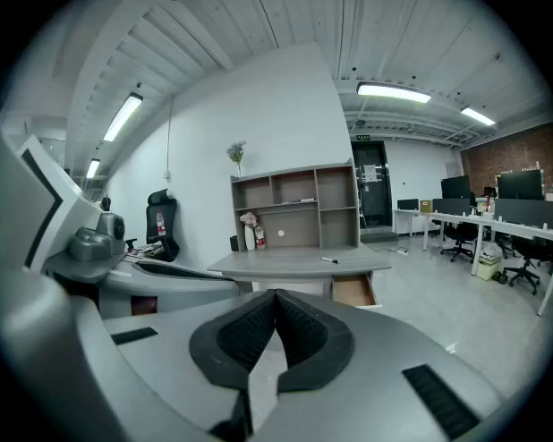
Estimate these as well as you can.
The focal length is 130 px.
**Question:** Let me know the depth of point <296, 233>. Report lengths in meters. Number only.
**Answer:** 1.042

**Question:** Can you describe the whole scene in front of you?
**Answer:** I'm in an office with white walls and long ceiling lights, facing a grey desk with a shelf unit on top. Workstations with monitors and black chairs are on the right, near a brick wall, and another black chair is on the left. My gripper is at the bottom of the view.

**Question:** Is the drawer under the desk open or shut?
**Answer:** It's open.

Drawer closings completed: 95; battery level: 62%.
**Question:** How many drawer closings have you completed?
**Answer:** 95 drawer closings.

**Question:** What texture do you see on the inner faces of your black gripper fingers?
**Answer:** Ridged, with rows of grooves.

